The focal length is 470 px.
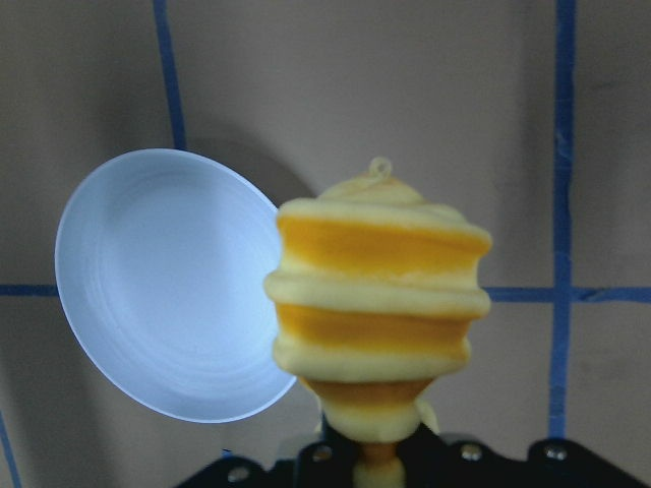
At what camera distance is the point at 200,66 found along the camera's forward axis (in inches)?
11.71

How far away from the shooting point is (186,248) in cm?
33.1

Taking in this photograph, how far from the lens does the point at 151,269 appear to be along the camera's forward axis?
0.343 metres

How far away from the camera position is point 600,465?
103 millimetres

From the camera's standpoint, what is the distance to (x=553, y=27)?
24.5cm

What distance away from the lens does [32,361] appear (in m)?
0.398

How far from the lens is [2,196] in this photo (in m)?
0.362

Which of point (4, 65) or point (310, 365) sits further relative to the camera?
point (4, 65)

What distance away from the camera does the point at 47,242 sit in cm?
36.2

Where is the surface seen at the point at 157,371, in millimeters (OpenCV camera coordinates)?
(-132, 99, 357)

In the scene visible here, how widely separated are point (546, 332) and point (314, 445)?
0.707ft

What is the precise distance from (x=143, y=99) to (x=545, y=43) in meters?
0.247

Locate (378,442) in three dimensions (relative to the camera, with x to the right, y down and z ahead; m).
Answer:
(0.011, 0.049, 0.114)

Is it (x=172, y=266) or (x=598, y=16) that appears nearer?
(x=598, y=16)

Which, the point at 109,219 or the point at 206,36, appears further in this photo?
the point at 109,219

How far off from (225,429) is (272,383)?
0.068 metres

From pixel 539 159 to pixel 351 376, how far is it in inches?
8.05
